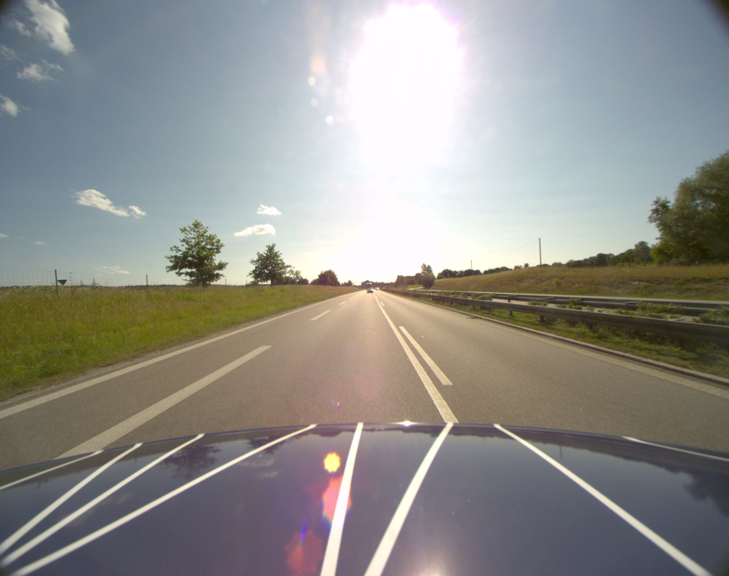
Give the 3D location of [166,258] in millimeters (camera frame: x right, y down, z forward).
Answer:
(-19017, -2784, 25268)

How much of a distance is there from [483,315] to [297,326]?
877cm

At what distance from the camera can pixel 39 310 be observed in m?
9.51

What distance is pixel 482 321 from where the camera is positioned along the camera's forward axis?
1162cm

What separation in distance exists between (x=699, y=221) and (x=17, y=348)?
53178 mm

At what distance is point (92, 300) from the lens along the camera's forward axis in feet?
40.4

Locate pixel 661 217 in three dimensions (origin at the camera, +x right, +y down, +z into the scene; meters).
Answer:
(39.03, -9.17, 35.44)

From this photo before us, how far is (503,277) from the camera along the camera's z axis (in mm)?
54951

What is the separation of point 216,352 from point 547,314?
9.90 metres

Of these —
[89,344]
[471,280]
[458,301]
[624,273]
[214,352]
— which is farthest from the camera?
[471,280]

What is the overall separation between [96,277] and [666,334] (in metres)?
21.2

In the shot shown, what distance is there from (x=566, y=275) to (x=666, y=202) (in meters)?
15.4

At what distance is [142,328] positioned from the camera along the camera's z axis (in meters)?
11.2

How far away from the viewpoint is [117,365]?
617 cm

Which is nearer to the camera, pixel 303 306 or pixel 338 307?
pixel 338 307

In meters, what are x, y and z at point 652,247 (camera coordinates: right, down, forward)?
(41.10, -5.78, 38.54)

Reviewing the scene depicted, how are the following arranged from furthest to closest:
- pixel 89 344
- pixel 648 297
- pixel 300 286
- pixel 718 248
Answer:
1. pixel 300 286
2. pixel 718 248
3. pixel 648 297
4. pixel 89 344

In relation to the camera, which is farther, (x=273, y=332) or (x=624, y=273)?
(x=624, y=273)

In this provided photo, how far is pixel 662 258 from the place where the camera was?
37389 millimetres

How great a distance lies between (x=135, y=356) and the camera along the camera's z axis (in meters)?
7.16

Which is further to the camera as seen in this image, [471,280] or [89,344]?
[471,280]

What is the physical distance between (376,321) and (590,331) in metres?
7.90

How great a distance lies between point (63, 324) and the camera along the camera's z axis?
29.6 feet
